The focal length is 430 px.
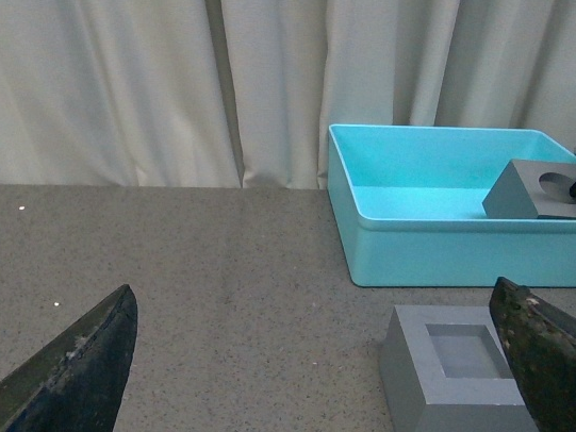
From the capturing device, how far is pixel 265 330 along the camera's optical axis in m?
0.426

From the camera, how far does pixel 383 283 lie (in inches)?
18.96

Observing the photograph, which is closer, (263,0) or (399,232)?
(399,232)

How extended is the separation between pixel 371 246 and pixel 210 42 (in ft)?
1.069

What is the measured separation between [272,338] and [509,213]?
325 mm

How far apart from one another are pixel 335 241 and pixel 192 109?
26.9 centimetres

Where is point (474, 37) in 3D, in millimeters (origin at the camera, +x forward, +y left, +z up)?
(583, -252, 241)

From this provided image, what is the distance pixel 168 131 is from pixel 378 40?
0.313 metres

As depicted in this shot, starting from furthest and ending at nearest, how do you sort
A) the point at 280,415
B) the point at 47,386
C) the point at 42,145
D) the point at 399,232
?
1. the point at 42,145
2. the point at 399,232
3. the point at 280,415
4. the point at 47,386

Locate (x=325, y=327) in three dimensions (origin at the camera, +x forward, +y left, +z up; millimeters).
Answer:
(436, -38, -114)

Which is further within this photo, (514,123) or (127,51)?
(514,123)

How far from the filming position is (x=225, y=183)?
65.3cm

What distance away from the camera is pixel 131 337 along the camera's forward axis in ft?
0.301

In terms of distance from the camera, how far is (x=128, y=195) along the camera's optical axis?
2.050 feet

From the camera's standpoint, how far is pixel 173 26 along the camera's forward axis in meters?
0.519

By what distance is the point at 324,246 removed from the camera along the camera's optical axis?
549 millimetres

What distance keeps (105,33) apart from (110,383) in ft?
1.797

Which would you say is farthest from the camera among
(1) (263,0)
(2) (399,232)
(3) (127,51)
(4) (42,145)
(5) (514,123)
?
(5) (514,123)

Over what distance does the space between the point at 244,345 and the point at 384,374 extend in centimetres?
13.2

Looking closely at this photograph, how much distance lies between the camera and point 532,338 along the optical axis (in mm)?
87

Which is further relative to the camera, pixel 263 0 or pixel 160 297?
pixel 263 0

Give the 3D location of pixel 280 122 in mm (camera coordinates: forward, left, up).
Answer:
(597, 11, 130)

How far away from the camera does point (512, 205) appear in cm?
51.9
